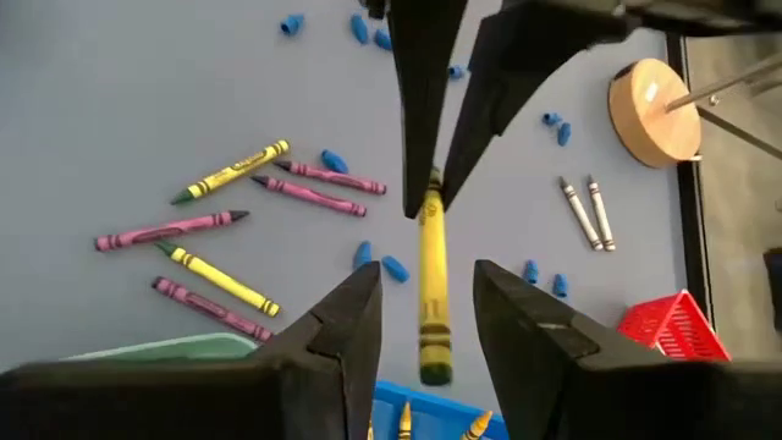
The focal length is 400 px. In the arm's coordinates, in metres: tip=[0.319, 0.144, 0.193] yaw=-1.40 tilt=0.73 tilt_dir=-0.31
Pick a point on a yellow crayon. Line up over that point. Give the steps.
Yellow crayon: at (430, 287)
Spot straight below the gripper: (429, 285)
Offset right in the image ≈ 0.001 m
Offset up in the image ≈ 0.000 m
Image right, in the arm's axes = (cos(yaw), sin(yaw)) = (cos(-1.40), sin(-1.40)) = (0.170, -0.985)
Image up, in the arm's axes = (-sin(yaw), cos(yaw)) = (0.985, 0.170)
Move = offset right × image right + offset up × image up = 0.001 × (0.170, -0.985) + 0.000 × (0.985, 0.170) = (0.000, -0.001) m
New position = tip + move = (0.319, 0.144) + (0.000, -0.001) = (0.319, 0.143) m
Distance to move = √(0.000² + (-0.001)²) = 0.001 m
Lined up already (within 0.02 m)? 0.001 < 0.02, so yes
